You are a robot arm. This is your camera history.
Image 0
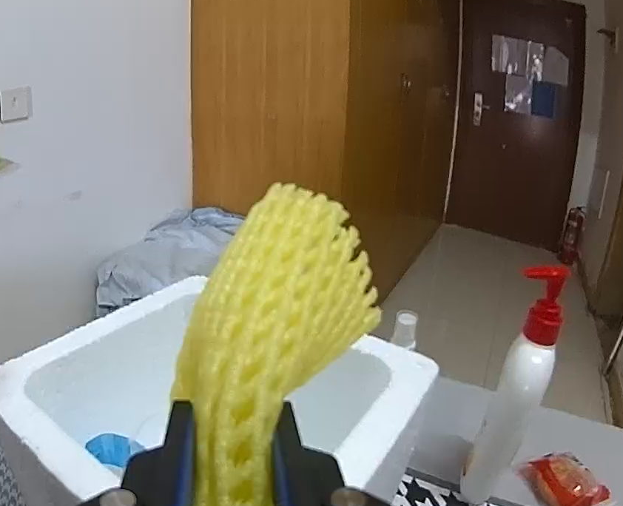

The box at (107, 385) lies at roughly 235 mm from the camera.
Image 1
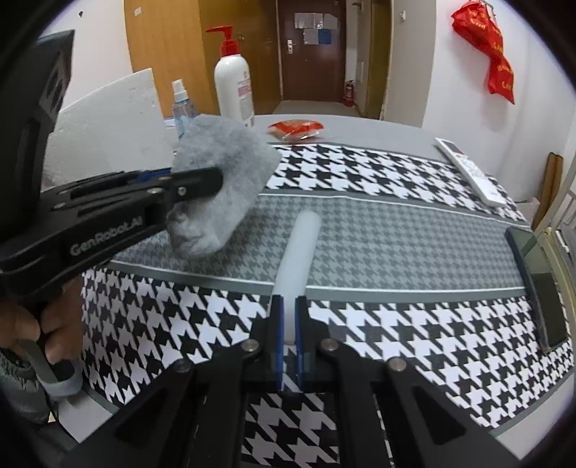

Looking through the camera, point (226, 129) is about 143 mm away.
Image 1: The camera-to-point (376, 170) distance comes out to 254 mm.
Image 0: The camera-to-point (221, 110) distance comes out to 1497 mm.
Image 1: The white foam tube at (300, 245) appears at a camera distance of 167 mm.
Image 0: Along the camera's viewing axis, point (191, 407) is 105 mm out.
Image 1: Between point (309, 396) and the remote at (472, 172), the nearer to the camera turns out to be point (309, 396).
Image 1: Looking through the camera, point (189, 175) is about 122 mm away.
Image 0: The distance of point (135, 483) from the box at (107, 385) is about 182 mm.
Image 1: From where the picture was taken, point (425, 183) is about 237 mm away.
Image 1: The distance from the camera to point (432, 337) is 121 mm.
